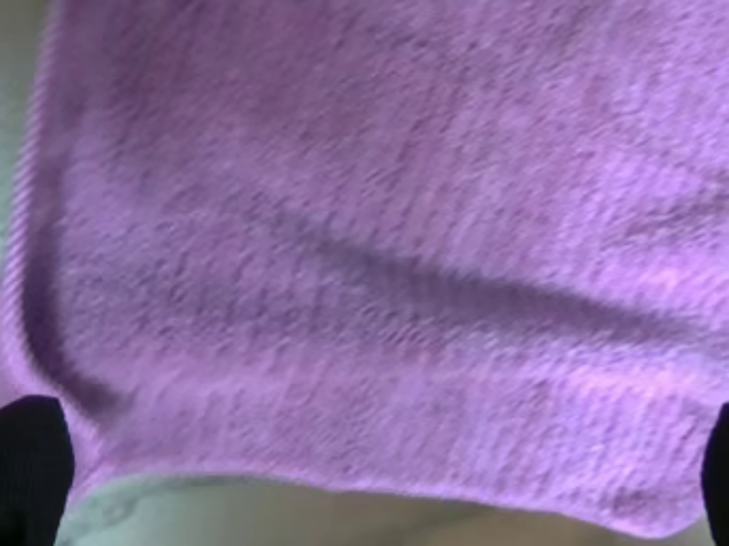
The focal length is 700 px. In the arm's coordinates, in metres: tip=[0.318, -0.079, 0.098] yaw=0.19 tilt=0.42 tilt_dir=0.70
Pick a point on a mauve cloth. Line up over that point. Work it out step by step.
Mauve cloth: at (491, 71)
Spot straight below the gripper: (232, 211)
Offset right in the image ≈ 0.081 m
Offset up in the image ≈ 0.037 m
Image right, in the arm's axes = (cos(yaw), sin(yaw)) = (cos(0.19), sin(0.19)) = (0.982, 0.189)
Image up, in the arm's axes = (-sin(yaw), cos(yaw)) = (-0.189, 0.982)
Move = offset right · image right + offset up · image up = 0.081 · (0.982, 0.189) + 0.037 · (-0.189, 0.982) = (0.073, 0.052) m
Target = tip + move = (0.318, -0.079) + (0.073, 0.052) = (0.391, -0.027) m
Distance to move = √(0.073² + 0.052²) = 0.090 m
Already lined up (within 0.02 m)? 0.090 ≥ 0.02, so no
